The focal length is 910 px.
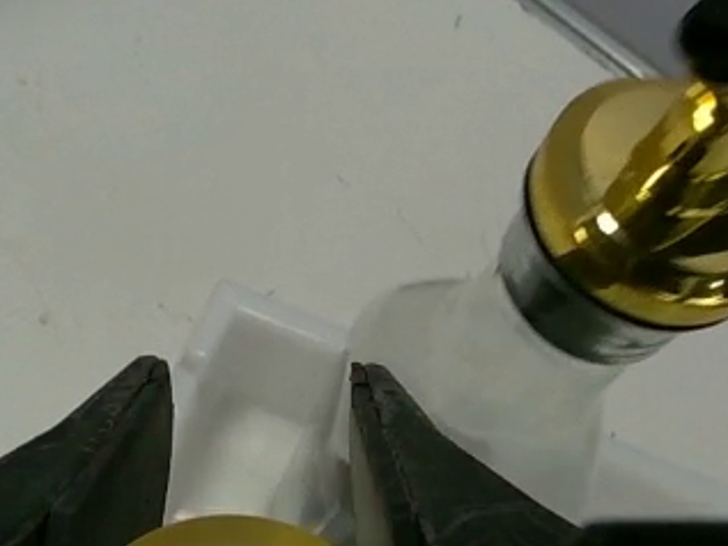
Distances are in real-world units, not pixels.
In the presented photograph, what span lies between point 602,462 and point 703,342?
153 mm

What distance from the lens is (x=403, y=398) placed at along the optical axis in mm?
124

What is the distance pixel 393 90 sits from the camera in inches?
18.73

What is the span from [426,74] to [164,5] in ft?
0.472

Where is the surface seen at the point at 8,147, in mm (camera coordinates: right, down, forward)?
(-167, -59, 411)

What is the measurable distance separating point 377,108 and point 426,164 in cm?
4.0

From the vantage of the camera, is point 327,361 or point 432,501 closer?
point 432,501

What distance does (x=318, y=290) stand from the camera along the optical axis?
0.410m

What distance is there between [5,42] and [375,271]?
0.717 feet

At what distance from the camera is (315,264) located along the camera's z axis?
0.416 m

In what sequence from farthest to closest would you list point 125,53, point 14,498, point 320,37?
point 320,37 → point 125,53 → point 14,498

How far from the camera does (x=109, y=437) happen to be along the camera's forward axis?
103mm

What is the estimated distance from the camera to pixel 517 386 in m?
0.158

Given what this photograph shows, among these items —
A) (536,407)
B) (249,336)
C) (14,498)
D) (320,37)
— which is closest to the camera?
(14,498)

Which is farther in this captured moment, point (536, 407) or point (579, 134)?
point (536, 407)

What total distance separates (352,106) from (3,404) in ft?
0.741

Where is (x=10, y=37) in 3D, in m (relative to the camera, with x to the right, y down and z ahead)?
(-0.179, -0.119, 0.442)

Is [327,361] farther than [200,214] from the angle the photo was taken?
No

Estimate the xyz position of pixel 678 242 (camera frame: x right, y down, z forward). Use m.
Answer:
(0.038, -0.004, 0.113)

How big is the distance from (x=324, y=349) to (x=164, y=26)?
0.237 m

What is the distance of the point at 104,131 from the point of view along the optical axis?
427mm

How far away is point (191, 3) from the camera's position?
18.75 inches

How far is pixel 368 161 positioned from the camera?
0.450 m
